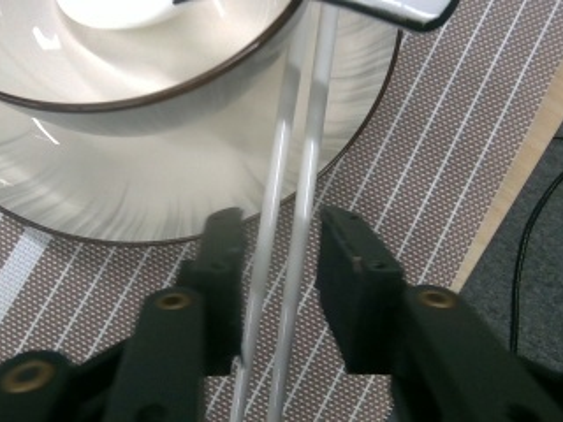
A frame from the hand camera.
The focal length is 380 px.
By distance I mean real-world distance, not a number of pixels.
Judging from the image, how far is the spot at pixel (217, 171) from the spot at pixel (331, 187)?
4.8 centimeters
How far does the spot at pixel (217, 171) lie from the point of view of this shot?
14.7 centimeters
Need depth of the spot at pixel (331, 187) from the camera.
16.1 centimeters
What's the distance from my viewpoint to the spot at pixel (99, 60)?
13.7 centimeters
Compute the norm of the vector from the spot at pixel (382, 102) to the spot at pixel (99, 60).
11.6 centimeters
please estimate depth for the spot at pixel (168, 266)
15.0 centimeters
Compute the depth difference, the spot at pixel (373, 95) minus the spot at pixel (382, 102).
-3.4 centimeters
